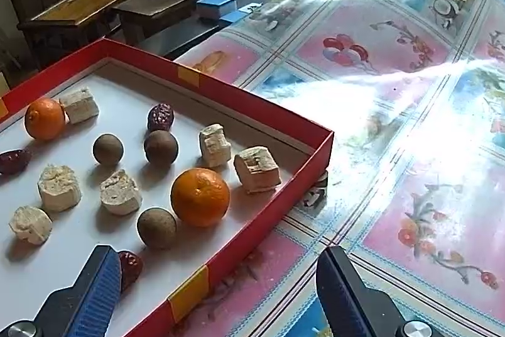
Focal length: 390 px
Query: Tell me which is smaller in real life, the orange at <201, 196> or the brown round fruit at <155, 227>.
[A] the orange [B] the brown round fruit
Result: B
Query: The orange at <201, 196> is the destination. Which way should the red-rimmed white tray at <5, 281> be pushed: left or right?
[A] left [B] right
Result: B
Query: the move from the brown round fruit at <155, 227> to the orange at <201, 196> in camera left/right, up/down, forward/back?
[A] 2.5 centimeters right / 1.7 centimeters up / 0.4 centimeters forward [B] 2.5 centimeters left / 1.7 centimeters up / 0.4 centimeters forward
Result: A
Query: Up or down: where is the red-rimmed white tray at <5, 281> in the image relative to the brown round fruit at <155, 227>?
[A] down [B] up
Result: A
